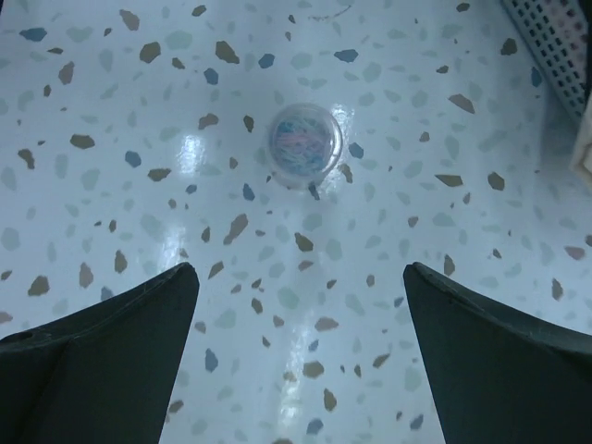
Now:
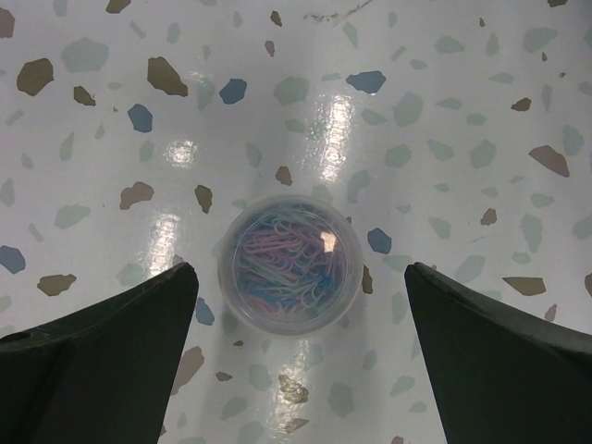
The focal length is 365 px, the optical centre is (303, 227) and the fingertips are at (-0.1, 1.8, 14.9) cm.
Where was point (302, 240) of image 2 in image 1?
[309, 138]
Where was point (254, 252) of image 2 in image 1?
[282, 144]
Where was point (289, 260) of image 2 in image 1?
[301, 149]
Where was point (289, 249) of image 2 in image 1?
[301, 143]
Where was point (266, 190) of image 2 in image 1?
[287, 113]
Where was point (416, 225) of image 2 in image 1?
[379, 141]
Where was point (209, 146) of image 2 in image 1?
[252, 93]
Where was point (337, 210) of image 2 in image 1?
[329, 125]
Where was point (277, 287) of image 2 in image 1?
[295, 163]
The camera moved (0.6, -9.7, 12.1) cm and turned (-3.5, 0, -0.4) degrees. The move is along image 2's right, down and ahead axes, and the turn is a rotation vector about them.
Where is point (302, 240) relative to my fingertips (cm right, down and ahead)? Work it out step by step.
Match in image 1: (309, 138)
Lens distortion: small
Without the rotation = (309, 138) rotated by (3.5, 0, 0.4) degrees = (310, 114)
Parallax in y = 114 - 240 = -126 px
Pixels from centre = 114 - 227 = -113 px
Depth = (focal length * move down - pixels from centre * move ahead) / parallax = (365 * (-9.7) - (-113) * 12.1) / (-126) = (-3540.5 - (-1367.3)) / (-126) = -2173.2 / (-126) = 17.2 cm
Right of the camera = (x - centre x) * depth / focal length = (302 - 303) * 17.2 / 365 = 0.0 cm
Down from the camera = (y - centre y) * depth / focal length = (240 - 227) * 17.2 / 365 = 0.6 cm
From the fingertips = (right, down, depth) - fingertips = (0.0, 0.6, 17.2) - (-0.1, 1.8, 14.9) = (0.1, -1.2, 2.3) cm
Would the fingertips close on that exact spot? no
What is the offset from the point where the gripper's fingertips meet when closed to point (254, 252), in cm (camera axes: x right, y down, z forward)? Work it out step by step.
Match in image 1: (282, 144)
Lens distortion: small
Without the rotation = (282, 144) rotated by (3.5, 0, 0.4) degrees = (282, 120)
Parallax in y = 120 - 252 = -132 px
Pixels from centre = 120 - 227 = -107 px
Depth = (focal length * move down - pixels from centre * move ahead) / parallax = (365 * (-9.7) - (-107) * 12.1) / (-132) = (-3540.5 - (-1294.7)) / (-132) = -2245.8 / (-132) = 17.0 cm
Right of the camera = (x - centre x) * depth / focal length = (254 - 303) * 17.0 / 365 = -2.3 cm
Down from the camera = (y - centre y) * depth / focal length = (252 - 227) * 17.0 / 365 = 1.2 cm
From the fingertips = (right, down, depth) - fingertips = (-2.3, 1.2, 17.0) - (-0.1, 1.8, 14.9) = (-2.2, -0.6, 2.1) cm
Would the fingertips close on that exact spot? no
